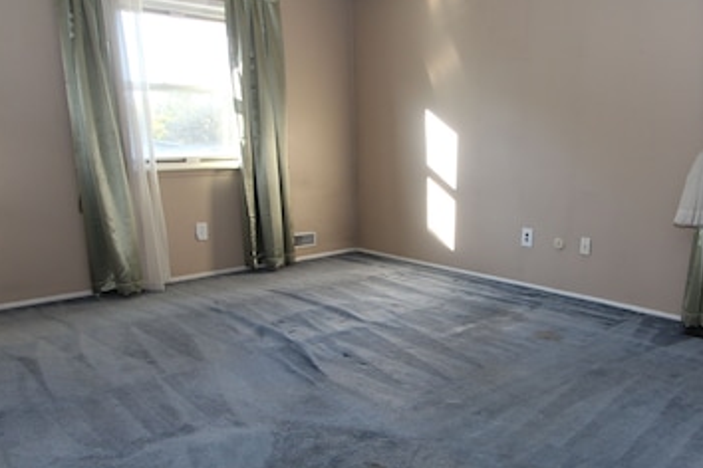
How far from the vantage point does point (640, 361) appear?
2908 mm

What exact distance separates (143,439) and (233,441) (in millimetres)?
359

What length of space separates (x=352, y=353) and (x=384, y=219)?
2652mm

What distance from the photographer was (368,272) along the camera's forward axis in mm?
5136

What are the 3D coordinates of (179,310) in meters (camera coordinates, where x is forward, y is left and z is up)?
(4.17, 1.15, -0.54)

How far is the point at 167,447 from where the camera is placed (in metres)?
2.32

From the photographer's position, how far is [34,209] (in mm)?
4367

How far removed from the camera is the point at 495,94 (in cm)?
453

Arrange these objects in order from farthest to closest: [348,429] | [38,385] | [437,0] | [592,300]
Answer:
[437,0]
[592,300]
[38,385]
[348,429]

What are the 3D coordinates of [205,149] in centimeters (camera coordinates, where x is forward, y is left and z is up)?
(514, 117, 67)

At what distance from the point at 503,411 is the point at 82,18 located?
12.4ft

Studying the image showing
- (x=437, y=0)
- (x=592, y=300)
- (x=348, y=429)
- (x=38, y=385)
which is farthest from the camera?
(x=437, y=0)

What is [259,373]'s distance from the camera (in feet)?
9.85

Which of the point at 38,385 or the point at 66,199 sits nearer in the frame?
the point at 38,385

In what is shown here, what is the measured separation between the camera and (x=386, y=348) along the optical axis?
3.29m

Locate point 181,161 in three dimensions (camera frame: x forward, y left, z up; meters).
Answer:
(4.98, 1.31, 0.55)

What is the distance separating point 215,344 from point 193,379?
19.8 inches

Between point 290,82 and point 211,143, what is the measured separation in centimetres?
91

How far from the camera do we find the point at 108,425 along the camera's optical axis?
8.32 feet

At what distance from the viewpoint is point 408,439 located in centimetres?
227

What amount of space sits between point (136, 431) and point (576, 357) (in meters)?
2.18

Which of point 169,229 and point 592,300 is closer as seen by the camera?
point 592,300

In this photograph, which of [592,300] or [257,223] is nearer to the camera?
[592,300]
